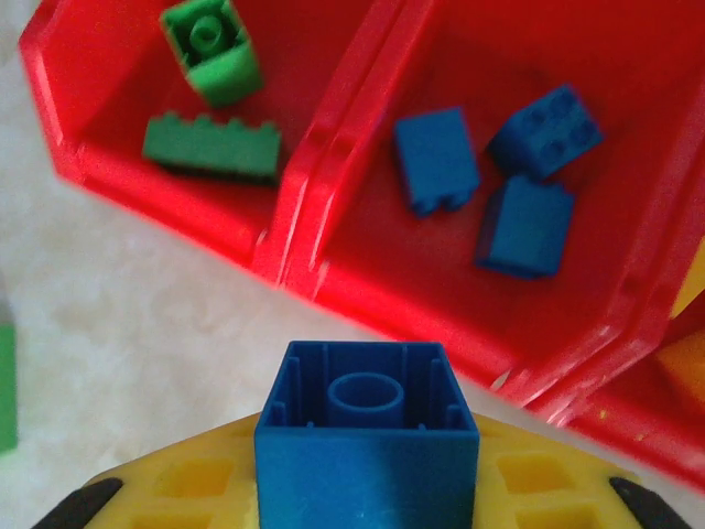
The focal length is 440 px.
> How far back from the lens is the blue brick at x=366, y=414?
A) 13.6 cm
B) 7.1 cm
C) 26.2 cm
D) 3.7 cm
B
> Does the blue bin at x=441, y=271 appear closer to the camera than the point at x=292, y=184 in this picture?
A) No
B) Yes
A
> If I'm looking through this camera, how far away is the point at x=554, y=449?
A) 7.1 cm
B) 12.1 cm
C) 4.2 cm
A
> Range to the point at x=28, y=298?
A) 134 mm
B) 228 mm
B
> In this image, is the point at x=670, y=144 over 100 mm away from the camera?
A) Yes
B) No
A
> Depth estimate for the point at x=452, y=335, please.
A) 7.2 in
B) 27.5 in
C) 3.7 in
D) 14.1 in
A
